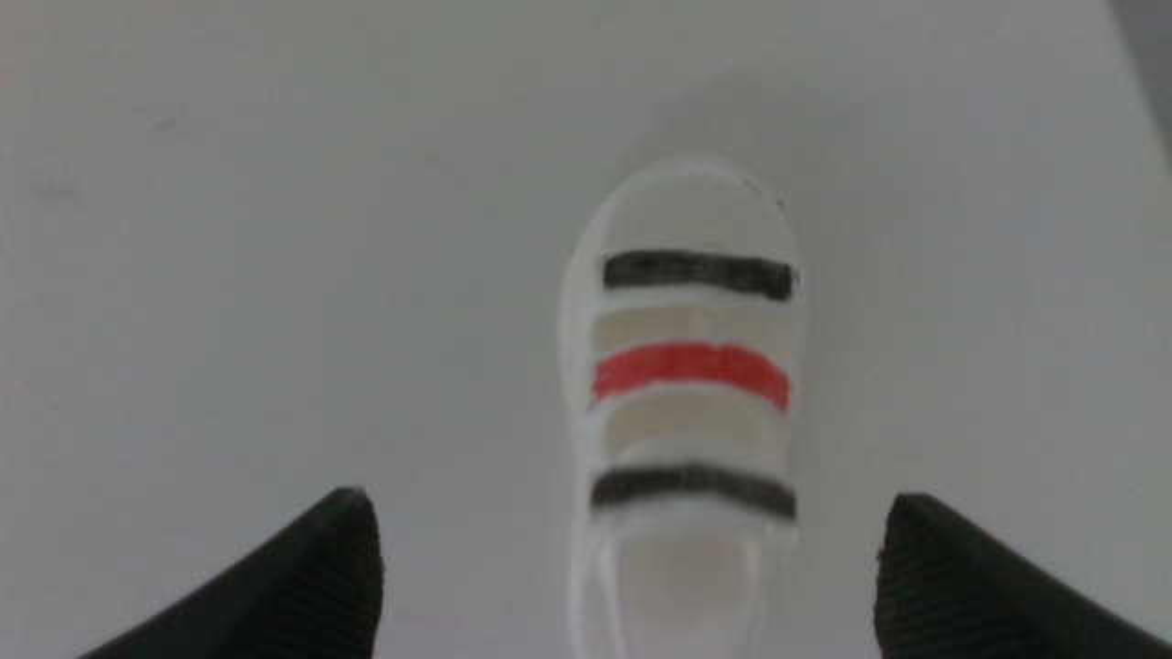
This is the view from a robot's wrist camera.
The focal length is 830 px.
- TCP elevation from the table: 9.0 cm
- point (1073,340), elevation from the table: 0.0 cm
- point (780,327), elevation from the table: 3.5 cm
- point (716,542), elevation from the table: 4.3 cm
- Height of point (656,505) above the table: 4.7 cm
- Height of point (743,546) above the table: 4.3 cm
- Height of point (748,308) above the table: 4.0 cm
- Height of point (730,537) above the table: 4.4 cm
